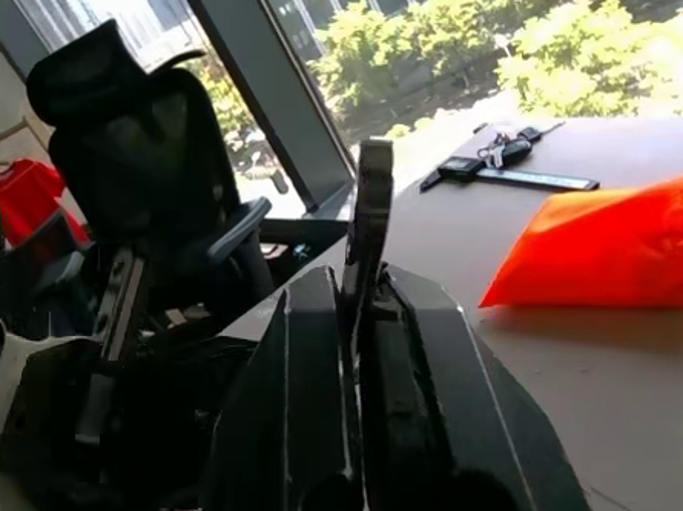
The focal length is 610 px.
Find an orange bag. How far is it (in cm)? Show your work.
Location: (666, 244)
Opposite edges: (633, 189), (633, 306)
Size in pixels = 306 - 189 = 117 px
Actual size ≈ 8.0 cm
Distance from the camera = focal length * actual size / size in pixels = 610 * 8.0 / 117 = 41.7 cm
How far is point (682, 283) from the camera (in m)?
0.381
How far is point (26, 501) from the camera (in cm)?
17.5
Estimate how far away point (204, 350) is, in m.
0.182
